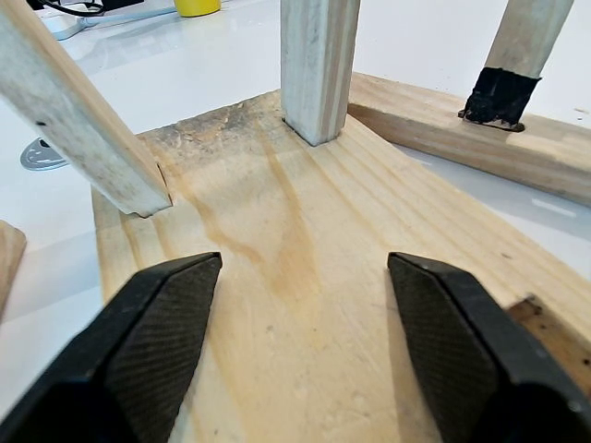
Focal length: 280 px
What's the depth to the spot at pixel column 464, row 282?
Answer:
2.6 in
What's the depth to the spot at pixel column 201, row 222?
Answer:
4.7 in
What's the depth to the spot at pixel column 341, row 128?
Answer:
6.5 in
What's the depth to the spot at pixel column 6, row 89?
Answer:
3.3 in
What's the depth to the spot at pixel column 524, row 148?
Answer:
5.6 in
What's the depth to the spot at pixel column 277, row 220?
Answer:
4.6 in
